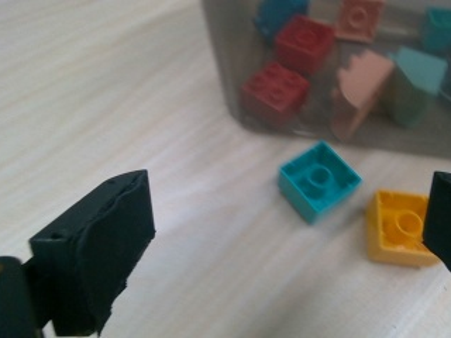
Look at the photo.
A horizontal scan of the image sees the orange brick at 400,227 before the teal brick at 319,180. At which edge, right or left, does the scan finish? Left
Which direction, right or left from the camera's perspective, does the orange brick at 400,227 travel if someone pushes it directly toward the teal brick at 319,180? Left
